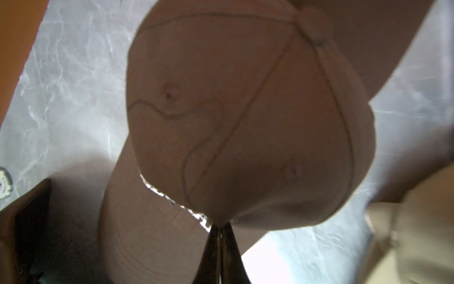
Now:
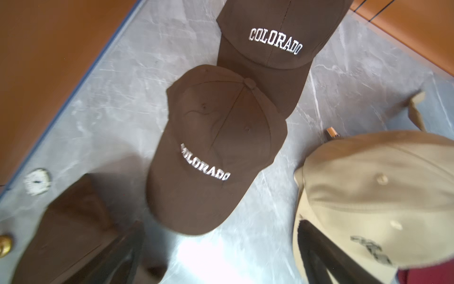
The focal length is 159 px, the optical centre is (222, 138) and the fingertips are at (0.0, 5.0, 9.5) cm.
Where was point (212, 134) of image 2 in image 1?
[187, 177]
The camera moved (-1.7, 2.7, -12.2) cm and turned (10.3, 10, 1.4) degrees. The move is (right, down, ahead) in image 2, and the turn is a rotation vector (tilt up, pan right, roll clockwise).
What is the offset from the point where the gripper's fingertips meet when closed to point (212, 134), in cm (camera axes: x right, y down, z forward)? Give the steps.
Same point in image 1: (187, 177)
Lens distortion: small
With the camera's turn undone = (187, 177) rotated by (-10.3, -10, -1.4) degrees = (154, 214)
Parallax in y = 214 - 134 = 80 px
Pixels from centre = 214 - 138 = 76 px
Depth = (focal length * move down - pixels from centre * move ahead) / parallax = (159 * 2.7 - 76 * (-12.2)) / 80 = (429.3 - (-927.2)) / 80 = 1356.5 / 80 = 17.0 cm
Right of the camera = (x - centre x) * depth / focal length = (212 - 222) * 17.0 / 159 = -1.1 cm
Down from the camera = (y - centre y) * depth / focal length = (134 - 138) * 17.0 / 159 = -0.4 cm
Offset = (right, down, depth) - fingertips = (-1.1, -0.4, 17.0) - (0.0, 5.0, 9.5) = (-1.1, -5.4, 7.5) cm
Would closing now pinch that exact spot? no
